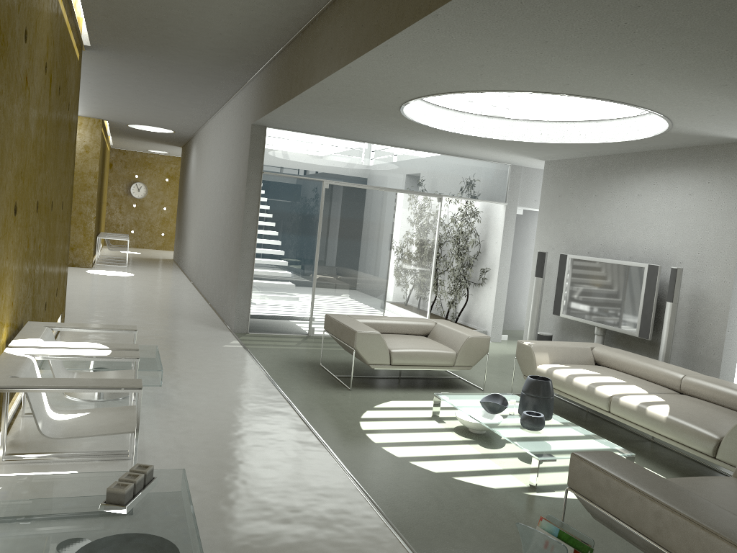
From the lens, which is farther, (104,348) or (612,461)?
(104,348)

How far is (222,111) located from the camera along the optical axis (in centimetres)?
1090

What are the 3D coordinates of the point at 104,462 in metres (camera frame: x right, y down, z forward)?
(-1.58, 1.11, 3.81)

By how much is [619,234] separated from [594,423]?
2555 millimetres

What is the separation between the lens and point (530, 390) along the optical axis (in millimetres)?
4957

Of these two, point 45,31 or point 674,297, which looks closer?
point 45,31

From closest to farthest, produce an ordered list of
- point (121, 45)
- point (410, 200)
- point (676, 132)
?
point (676, 132) → point (121, 45) → point (410, 200)

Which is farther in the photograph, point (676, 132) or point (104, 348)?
point (676, 132)

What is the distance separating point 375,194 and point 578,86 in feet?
14.7

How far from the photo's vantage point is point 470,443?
486 centimetres

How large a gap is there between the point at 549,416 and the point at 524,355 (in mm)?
1420

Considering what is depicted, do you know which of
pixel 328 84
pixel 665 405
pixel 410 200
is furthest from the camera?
pixel 410 200

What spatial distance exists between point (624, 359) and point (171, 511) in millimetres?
4736

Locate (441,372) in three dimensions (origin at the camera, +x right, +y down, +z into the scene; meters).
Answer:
(0.83, 1.09, 7.23)

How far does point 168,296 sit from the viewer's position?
11.1 meters

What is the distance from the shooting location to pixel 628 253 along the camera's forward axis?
7213 millimetres

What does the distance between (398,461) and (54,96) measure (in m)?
3.99

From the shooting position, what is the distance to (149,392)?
533 cm

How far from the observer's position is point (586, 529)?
357 cm

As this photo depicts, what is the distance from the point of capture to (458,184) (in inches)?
365

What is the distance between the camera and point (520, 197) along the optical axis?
382 inches

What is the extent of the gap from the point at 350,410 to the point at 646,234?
12.8 feet

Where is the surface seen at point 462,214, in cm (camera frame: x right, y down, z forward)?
(150, -98, 1017)
